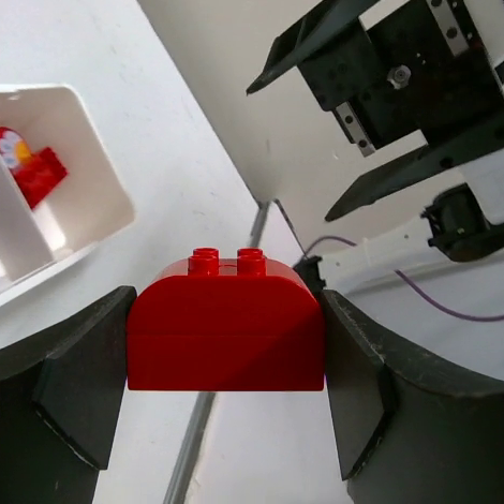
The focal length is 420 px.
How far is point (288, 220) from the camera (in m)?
1.066
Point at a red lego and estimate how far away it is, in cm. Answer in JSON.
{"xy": [218, 324], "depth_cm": 13.2}
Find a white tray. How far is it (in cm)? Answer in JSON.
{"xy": [36, 243], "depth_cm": 34.7}
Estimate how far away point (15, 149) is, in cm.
38.3
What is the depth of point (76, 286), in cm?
44.2
